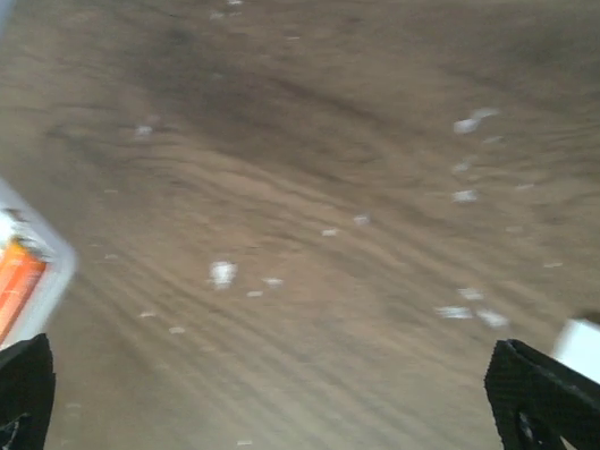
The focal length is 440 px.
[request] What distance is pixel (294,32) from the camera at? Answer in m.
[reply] 0.338 m
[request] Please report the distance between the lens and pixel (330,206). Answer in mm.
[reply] 298 mm
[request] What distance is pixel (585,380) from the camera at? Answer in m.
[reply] 0.075 m
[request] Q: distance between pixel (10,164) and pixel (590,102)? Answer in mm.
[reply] 545 mm
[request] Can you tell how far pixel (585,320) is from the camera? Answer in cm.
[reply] 22.5 cm
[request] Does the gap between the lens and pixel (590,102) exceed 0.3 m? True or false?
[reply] False
